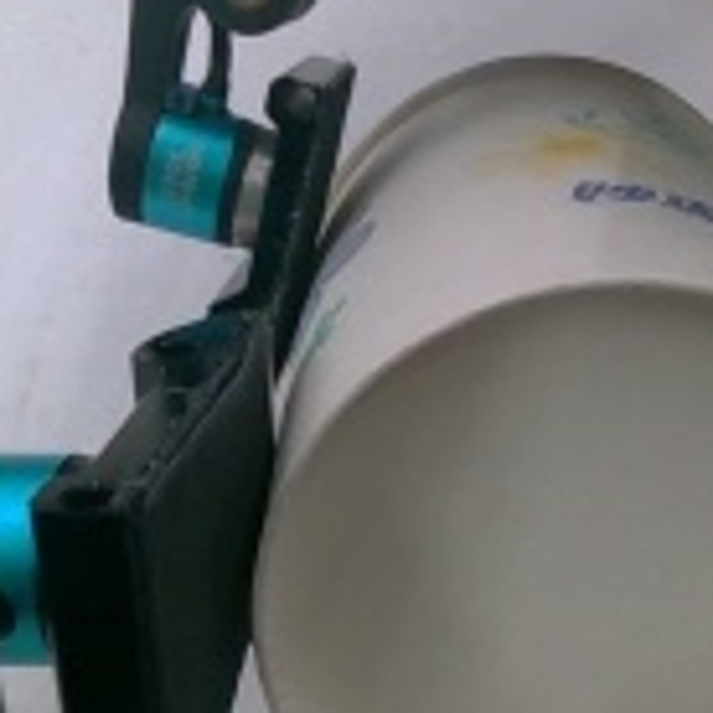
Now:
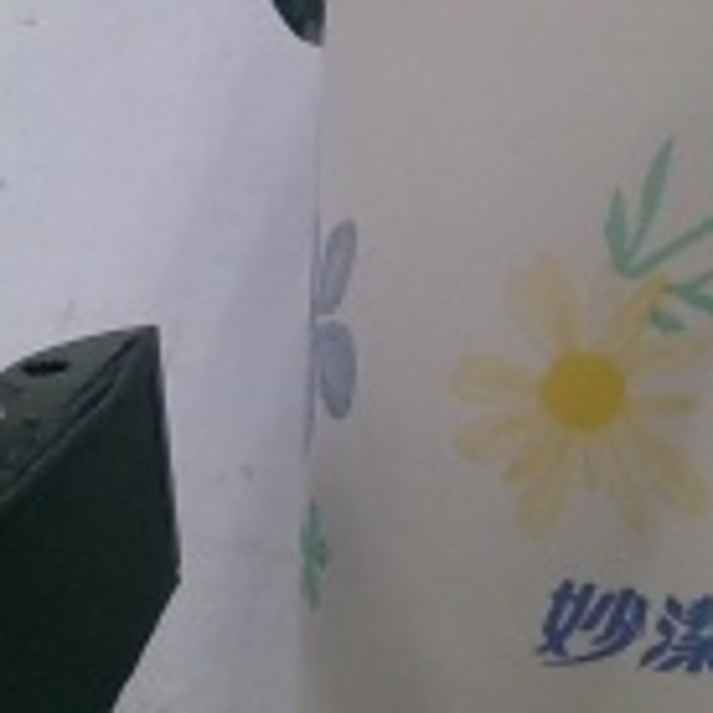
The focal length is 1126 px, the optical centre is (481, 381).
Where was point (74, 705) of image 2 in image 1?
on the gripper
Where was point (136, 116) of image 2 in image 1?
out of view
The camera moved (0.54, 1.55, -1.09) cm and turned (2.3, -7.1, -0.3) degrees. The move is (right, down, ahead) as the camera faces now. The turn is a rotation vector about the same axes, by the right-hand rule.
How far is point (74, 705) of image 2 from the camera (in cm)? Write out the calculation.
Same point in image 1: it moves with the camera, so can't triangulate
Depth by eye ≈ 8.4 cm
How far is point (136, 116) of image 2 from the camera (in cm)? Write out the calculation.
Same point in image 1: out of view, so can't triangulate
Depth by eye ≈ 25.9 cm
